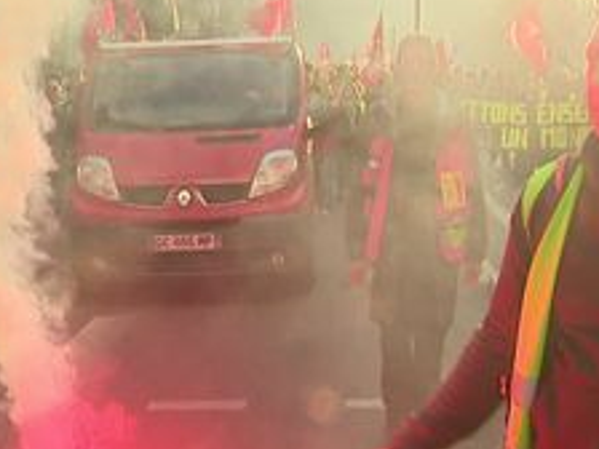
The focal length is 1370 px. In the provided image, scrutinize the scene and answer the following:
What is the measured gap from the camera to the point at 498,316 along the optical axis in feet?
8.14

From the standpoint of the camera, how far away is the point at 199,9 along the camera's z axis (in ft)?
80.1

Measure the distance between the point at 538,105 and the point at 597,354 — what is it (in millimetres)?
15158

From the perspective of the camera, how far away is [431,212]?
5.62m

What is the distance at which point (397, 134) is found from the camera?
5.70m

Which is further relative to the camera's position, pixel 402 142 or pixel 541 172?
pixel 402 142

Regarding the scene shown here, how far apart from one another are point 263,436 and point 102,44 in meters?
5.50

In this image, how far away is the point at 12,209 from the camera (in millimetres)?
8750

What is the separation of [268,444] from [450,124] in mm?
1598

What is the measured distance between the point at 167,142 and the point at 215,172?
44cm

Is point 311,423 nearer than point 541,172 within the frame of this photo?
No

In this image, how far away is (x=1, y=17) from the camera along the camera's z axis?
7819 mm

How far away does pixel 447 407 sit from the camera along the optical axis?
253 centimetres

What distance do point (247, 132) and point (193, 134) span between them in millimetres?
388

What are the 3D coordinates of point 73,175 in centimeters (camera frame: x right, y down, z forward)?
(-165, -36, 991)

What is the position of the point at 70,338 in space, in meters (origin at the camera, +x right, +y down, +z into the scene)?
(-1.47, 0.73, 8.69)

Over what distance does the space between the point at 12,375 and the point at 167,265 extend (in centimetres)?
211

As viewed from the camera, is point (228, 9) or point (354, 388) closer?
point (354, 388)

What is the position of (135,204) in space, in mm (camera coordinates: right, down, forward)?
(-1158, -141, 9554)

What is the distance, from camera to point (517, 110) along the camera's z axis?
57.0 ft

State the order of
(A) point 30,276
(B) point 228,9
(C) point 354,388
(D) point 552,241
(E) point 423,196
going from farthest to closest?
(B) point 228,9, (A) point 30,276, (C) point 354,388, (E) point 423,196, (D) point 552,241

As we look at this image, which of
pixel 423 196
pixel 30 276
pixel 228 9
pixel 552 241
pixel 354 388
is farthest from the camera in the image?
pixel 228 9

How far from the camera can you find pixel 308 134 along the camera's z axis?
33.7 ft
